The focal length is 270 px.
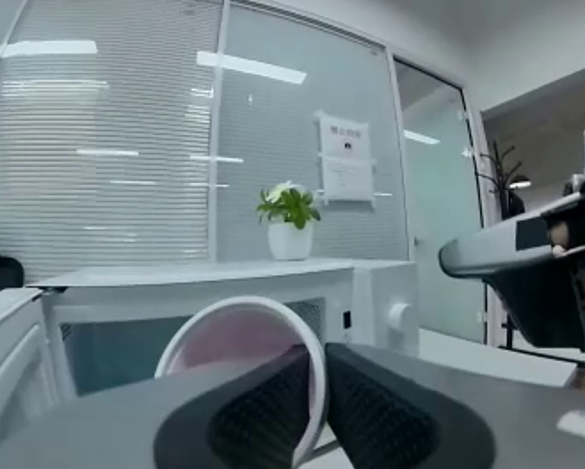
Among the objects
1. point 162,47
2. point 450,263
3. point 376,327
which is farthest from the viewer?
point 162,47

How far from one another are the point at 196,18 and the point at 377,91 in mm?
1141

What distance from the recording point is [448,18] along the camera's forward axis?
1946 mm

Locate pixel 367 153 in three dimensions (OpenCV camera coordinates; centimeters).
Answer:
(42.1, -46.0, 143.4)

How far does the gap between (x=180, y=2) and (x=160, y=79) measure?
0.497 metres

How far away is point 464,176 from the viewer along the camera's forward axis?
1.899 metres

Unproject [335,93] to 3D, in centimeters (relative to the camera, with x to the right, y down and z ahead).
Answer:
(23.2, -80.1, 137.7)

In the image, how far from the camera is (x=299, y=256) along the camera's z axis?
0.482 meters

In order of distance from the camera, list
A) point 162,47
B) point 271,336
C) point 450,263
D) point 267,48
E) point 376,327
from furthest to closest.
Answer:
1. point 267,48
2. point 162,47
3. point 376,327
4. point 450,263
5. point 271,336

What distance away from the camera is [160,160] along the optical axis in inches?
40.49

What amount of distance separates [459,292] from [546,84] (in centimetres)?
180.7

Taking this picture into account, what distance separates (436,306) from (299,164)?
1.393 metres

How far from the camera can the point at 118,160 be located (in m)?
0.963

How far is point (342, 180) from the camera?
1.355m

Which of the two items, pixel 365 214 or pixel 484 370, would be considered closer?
pixel 484 370

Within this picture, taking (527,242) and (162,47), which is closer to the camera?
(527,242)

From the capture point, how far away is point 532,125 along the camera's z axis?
190.2cm

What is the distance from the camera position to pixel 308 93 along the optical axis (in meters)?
1.314

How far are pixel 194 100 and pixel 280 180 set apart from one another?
53.4 cm

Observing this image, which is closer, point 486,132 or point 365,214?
point 365,214

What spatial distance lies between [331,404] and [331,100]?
1520 millimetres

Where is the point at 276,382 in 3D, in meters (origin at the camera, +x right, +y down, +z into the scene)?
(-0.006, 0.051, 0.086)

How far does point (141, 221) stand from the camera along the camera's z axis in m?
0.995
